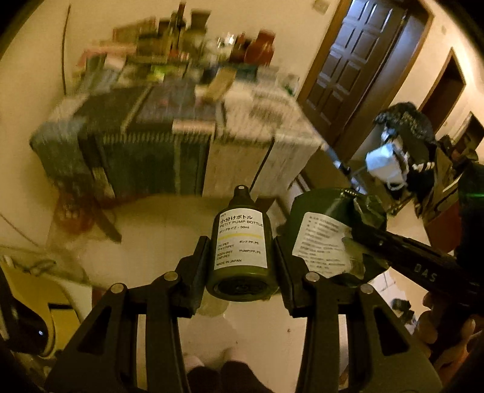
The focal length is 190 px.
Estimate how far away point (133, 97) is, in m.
0.365
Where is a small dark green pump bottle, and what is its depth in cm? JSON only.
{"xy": [241, 267], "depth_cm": 8.4}
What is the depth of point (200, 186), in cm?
47.2
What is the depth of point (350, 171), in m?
1.546
